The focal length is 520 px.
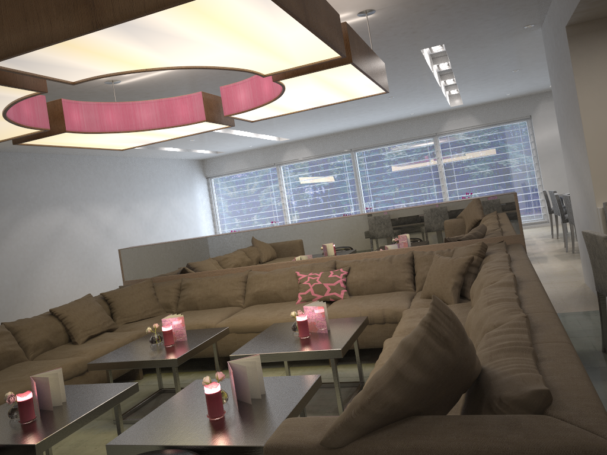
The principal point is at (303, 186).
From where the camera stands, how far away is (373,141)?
10.9 metres

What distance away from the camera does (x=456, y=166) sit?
1055cm

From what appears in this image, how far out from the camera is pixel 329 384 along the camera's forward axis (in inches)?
131

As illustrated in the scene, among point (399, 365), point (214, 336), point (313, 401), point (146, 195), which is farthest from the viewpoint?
point (146, 195)

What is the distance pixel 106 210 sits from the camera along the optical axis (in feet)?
29.3

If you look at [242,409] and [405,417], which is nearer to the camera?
[405,417]

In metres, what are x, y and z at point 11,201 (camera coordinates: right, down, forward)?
(-4.01, 0.21, 7.19)

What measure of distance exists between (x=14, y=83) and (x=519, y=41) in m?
4.89

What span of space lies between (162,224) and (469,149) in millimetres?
6290

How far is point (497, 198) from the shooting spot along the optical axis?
13.4ft

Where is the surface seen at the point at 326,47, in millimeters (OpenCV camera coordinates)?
(111, -658, 2478)

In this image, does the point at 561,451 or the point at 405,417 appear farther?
the point at 405,417

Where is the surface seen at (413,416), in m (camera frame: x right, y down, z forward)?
(0.28, 0.58, 1.33)

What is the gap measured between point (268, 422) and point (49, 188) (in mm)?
7004

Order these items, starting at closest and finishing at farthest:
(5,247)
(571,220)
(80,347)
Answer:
(80,347), (571,220), (5,247)

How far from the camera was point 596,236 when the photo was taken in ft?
9.66

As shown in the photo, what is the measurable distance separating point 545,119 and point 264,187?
19.6ft

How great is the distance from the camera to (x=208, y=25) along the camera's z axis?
195cm

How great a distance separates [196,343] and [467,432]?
95.2 inches

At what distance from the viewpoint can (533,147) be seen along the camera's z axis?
10.0 m

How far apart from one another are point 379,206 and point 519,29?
6.38 meters

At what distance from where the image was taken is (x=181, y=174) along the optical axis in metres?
11.3

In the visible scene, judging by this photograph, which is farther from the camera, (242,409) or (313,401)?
(313,401)
